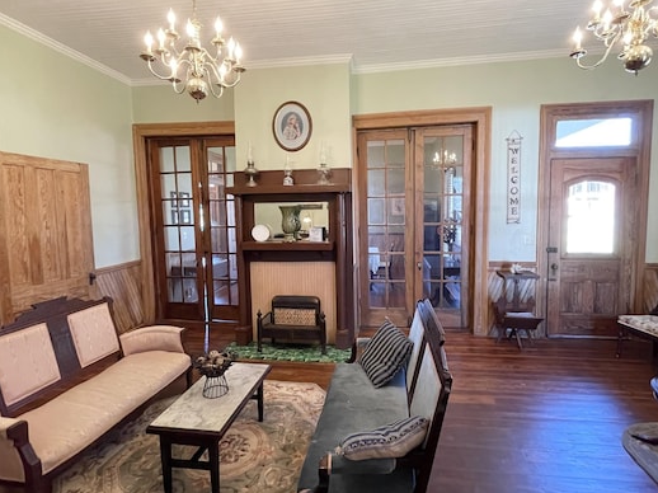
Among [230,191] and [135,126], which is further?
[135,126]

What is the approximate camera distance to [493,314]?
14.0ft

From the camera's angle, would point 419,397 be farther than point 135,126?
No

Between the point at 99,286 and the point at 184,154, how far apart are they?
2.03 m

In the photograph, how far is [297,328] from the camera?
407 cm

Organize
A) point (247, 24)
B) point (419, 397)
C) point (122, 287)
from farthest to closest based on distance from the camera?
1. point (122, 287)
2. point (247, 24)
3. point (419, 397)

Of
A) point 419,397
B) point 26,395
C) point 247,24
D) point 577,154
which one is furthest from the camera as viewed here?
point 577,154

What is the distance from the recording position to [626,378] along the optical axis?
3196 mm

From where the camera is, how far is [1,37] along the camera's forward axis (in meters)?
3.21

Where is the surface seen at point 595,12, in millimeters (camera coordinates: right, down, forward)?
(1600, -1410, 1916)

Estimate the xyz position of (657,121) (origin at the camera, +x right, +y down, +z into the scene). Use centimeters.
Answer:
(376, -144, 367)

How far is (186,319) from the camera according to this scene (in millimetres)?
5191

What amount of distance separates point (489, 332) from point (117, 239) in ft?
16.3

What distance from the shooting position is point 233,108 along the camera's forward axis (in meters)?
4.57

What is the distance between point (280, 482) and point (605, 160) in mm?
4630

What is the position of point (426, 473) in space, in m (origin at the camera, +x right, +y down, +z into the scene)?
(0.43, 1.00, 1.54)

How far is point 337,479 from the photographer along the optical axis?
1.68 metres

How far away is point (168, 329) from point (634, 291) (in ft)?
17.0

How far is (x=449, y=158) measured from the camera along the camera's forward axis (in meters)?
4.25

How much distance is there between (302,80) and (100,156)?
270 centimetres

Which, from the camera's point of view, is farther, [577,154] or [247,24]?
[577,154]

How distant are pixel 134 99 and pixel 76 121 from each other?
3.28 ft

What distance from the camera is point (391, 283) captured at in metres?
4.61
